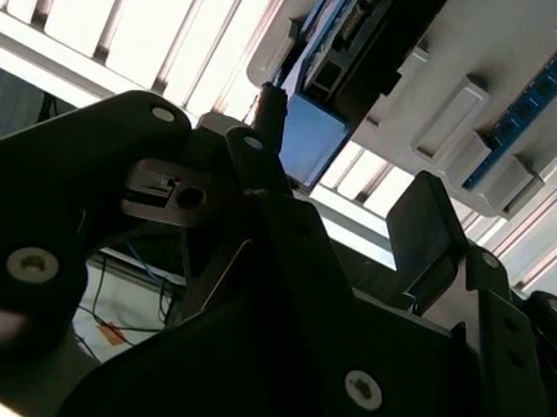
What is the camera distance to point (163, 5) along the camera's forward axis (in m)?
0.291

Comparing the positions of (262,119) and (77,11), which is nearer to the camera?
(262,119)

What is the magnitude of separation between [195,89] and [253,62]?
0.044m

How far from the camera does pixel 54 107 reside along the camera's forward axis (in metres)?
1.132

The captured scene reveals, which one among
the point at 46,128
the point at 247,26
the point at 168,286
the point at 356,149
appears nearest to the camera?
the point at 46,128

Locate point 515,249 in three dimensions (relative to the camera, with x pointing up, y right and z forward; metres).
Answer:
(-0.032, 0.183, 0.367)

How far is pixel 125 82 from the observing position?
320 mm

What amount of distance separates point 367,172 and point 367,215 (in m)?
0.036

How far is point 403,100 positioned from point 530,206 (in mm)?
133

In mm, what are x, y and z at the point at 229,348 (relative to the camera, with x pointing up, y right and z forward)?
(-20, -7, 73)

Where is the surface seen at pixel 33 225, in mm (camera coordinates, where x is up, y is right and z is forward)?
(-2, -36, 74)

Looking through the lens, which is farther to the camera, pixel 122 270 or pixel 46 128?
pixel 122 270

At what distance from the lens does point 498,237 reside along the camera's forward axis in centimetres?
36.2

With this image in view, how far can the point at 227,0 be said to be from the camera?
0.286 metres

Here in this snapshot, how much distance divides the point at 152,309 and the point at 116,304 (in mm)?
100

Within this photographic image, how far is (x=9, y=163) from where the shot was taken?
0.268ft

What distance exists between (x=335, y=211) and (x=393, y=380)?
0.971ft

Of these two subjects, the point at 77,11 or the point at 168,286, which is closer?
the point at 77,11

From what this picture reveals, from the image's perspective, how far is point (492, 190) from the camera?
325 mm

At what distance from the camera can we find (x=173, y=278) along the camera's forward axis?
1188mm

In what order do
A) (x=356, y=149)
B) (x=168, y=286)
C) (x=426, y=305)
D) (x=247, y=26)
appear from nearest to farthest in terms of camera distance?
(x=426, y=305) < (x=247, y=26) < (x=356, y=149) < (x=168, y=286)

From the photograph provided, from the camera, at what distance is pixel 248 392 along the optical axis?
0.068 meters

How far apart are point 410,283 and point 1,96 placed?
1.367 m
